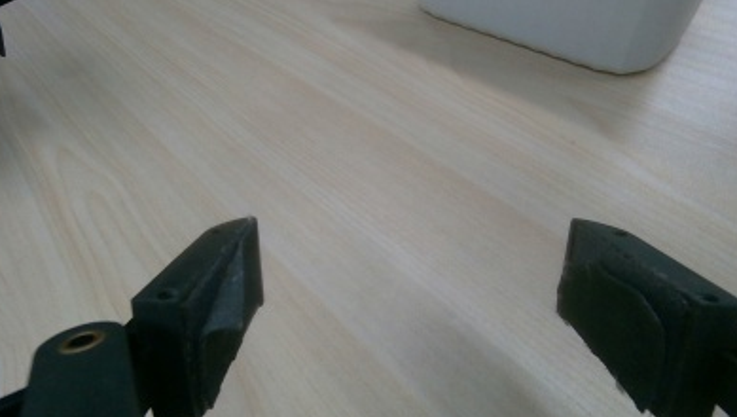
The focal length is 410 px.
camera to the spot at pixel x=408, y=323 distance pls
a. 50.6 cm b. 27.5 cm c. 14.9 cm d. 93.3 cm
c. 14.9 cm
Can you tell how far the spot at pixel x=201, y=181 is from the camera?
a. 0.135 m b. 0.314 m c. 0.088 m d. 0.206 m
d. 0.206 m
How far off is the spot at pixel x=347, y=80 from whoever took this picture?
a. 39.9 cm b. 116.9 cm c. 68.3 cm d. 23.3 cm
d. 23.3 cm
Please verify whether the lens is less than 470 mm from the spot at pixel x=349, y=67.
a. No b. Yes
b. Yes
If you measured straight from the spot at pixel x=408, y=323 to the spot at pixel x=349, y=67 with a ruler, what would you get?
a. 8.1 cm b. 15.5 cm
b. 15.5 cm
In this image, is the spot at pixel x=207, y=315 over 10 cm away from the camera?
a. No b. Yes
a. No
